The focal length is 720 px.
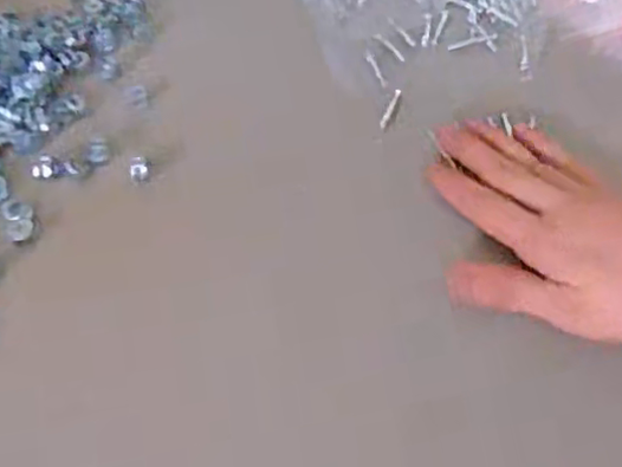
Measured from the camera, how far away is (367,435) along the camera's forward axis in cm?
50.3

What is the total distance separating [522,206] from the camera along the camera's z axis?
38.0cm

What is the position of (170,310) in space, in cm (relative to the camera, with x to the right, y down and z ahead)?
(-8.7, 4.8, 48.3)

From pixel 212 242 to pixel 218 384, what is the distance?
3.63 inches

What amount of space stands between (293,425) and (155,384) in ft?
0.312

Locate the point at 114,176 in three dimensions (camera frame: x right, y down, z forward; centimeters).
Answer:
(-11.9, -3.6, 46.8)

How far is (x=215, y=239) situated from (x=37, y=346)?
0.403 feet

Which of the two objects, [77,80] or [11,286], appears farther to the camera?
[77,80]

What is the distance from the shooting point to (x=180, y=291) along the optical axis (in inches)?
19.14

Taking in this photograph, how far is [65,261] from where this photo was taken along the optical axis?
1.474 ft

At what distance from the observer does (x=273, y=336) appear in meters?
0.507

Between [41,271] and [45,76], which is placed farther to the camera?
[45,76]

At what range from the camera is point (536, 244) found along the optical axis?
36.7 cm

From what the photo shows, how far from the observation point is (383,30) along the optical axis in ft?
1.634

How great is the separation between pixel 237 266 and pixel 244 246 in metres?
0.014

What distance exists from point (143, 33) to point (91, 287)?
189 millimetres

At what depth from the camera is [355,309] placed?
20.27 inches

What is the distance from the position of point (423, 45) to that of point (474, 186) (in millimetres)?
136

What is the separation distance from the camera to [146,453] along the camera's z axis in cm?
46.2

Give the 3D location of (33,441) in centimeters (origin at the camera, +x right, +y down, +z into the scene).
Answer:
(-15.0, 11.3, 43.3)
